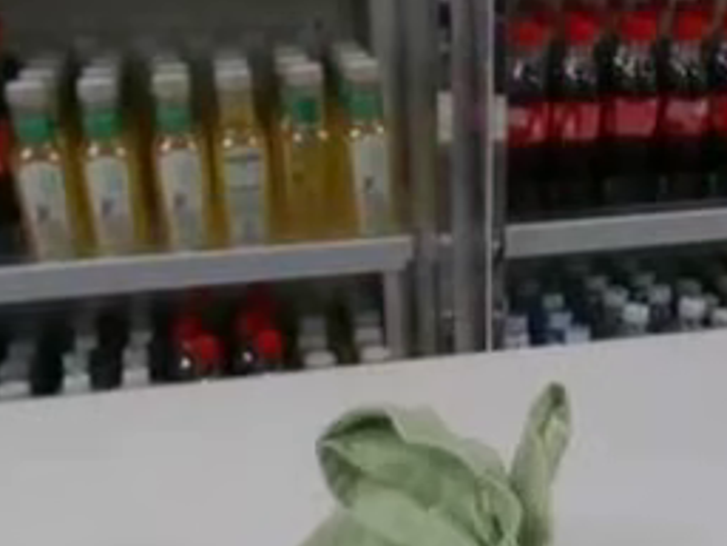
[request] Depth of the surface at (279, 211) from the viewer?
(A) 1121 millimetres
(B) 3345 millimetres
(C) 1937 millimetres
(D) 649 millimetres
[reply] A
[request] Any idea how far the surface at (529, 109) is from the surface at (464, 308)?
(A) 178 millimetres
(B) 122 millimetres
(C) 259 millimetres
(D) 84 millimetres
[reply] C
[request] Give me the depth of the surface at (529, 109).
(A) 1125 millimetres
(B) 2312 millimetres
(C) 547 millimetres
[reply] A
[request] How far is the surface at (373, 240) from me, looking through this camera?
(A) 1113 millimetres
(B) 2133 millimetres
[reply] A
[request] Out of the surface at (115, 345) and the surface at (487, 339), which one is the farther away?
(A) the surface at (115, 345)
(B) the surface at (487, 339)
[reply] A
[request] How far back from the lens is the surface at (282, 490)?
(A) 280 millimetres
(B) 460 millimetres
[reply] B
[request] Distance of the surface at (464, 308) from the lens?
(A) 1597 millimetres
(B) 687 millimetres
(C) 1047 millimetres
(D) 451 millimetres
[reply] C
